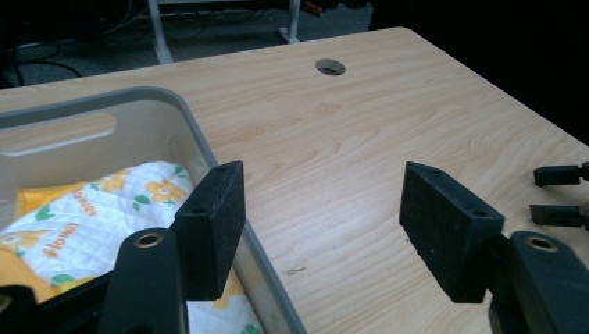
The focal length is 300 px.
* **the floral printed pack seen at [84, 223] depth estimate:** 0.218 m
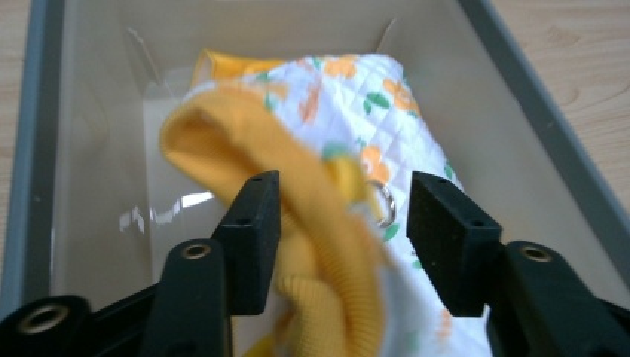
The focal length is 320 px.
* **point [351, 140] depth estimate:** 0.167 m
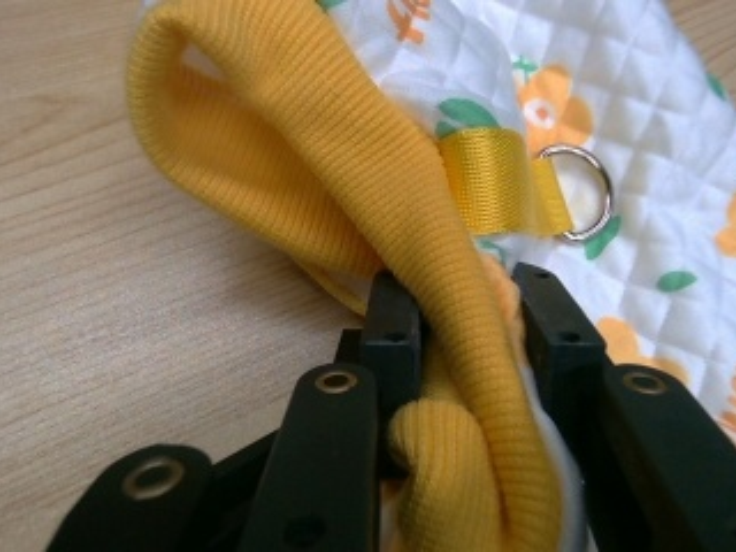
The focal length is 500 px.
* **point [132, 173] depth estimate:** 0.127 m
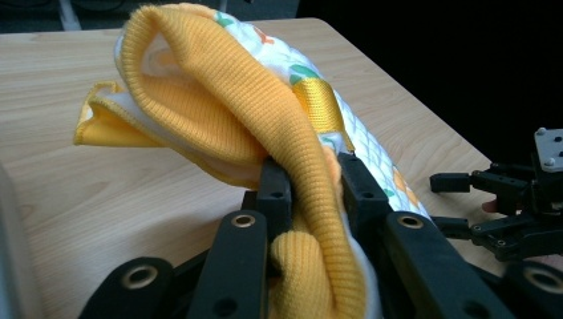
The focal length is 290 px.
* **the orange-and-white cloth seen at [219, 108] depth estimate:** 0.100 m
